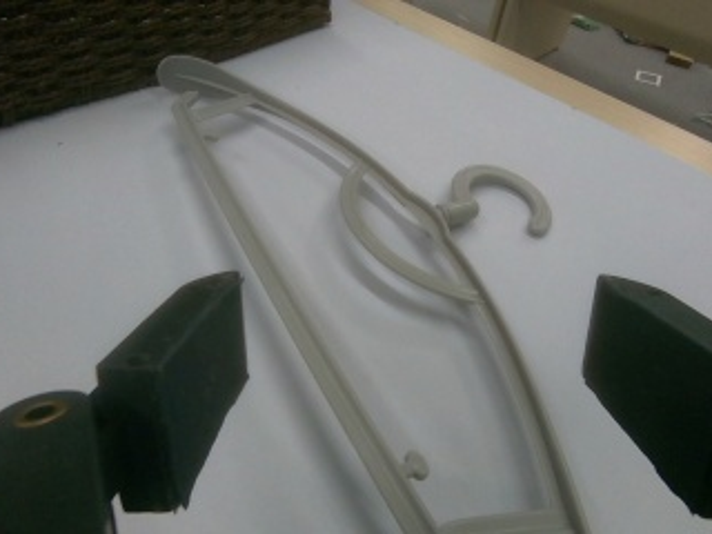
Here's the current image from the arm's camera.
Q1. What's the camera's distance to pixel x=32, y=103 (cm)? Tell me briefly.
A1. Its depth is about 31.9 cm.

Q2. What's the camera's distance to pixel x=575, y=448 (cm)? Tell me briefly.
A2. Its depth is about 20.2 cm.

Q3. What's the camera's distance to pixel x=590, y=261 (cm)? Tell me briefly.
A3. Its depth is about 27.6 cm.

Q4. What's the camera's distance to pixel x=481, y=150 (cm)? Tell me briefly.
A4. Its depth is about 34.3 cm.

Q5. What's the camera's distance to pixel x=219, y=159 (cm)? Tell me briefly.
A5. Its depth is about 31.2 cm.

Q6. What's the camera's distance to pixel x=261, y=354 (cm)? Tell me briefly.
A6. Its depth is about 22.1 cm.

